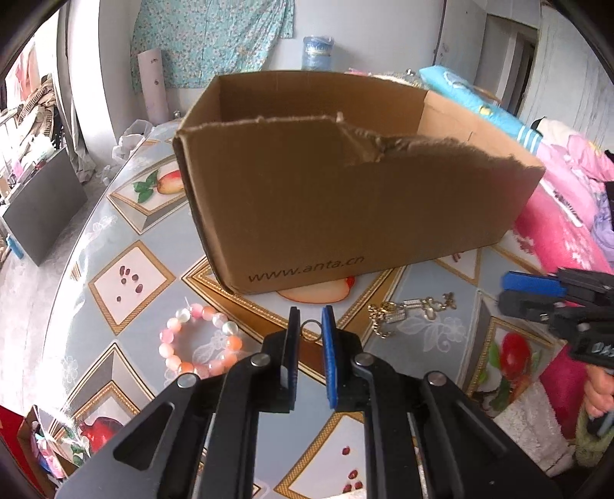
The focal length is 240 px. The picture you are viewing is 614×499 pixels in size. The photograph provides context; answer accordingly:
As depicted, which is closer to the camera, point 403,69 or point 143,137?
point 143,137

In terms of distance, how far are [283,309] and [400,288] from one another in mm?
91

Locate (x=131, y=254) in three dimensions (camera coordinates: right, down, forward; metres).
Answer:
(-0.160, -0.004, 0.173)

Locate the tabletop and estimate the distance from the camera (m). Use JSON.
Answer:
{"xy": [115, 230], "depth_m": 0.189}

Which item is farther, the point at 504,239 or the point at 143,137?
the point at 143,137

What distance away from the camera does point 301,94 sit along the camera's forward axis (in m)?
0.243

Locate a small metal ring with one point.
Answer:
[311,330]

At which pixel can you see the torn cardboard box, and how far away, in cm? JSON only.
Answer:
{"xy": [345, 200], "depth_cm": 11.1}

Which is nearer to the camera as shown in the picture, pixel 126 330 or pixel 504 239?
pixel 126 330

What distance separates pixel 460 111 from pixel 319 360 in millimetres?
335

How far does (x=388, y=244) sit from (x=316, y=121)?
100 millimetres

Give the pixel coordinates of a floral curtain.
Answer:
(211, 42)

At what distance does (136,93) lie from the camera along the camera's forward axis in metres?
1.335

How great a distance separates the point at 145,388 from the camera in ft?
0.356

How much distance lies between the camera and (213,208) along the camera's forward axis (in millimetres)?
96

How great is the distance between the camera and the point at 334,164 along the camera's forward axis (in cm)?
9.3

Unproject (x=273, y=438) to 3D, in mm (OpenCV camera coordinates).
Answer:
(-19, 100, 103)

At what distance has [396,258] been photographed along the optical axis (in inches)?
6.68

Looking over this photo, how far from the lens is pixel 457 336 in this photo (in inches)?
5.83

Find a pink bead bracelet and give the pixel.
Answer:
(202, 342)

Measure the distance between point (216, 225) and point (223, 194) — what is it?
0.059 ft

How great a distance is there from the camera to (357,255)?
0.152 metres
